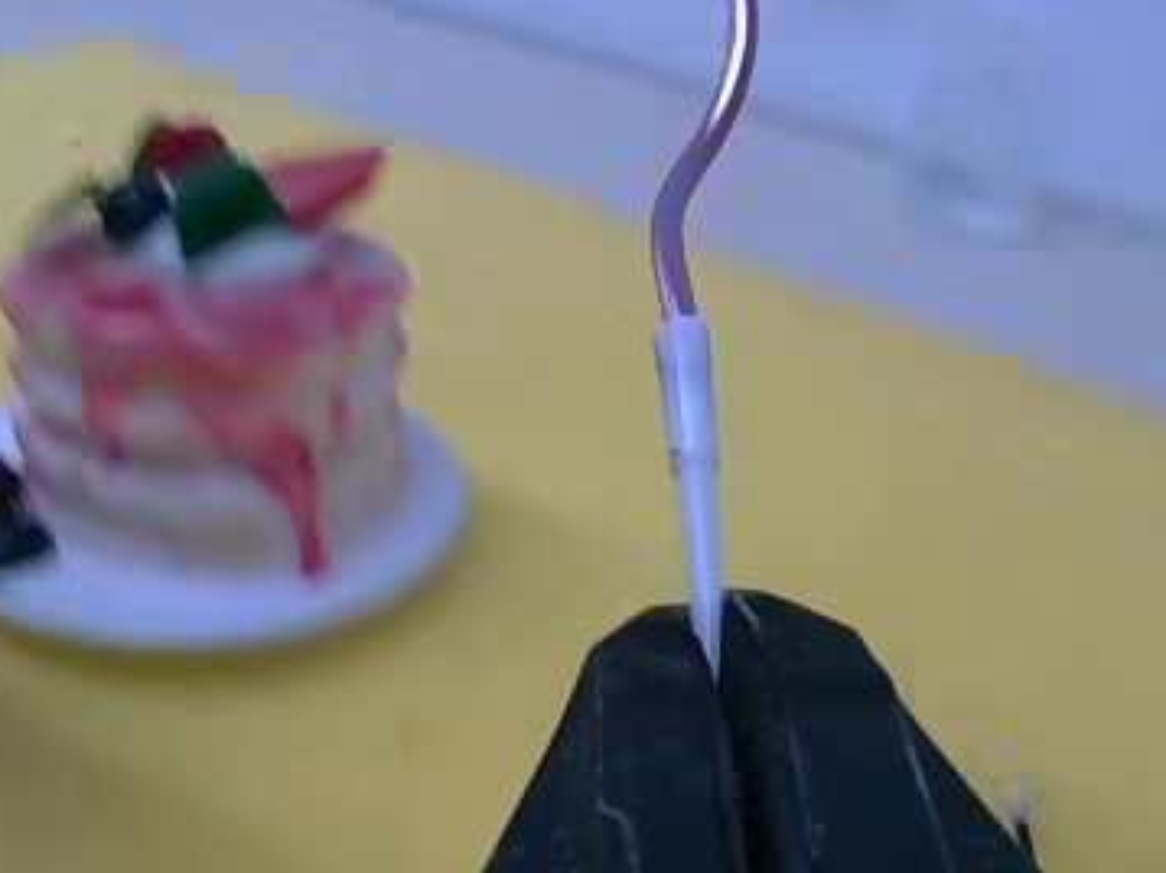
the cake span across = 0.078 meters
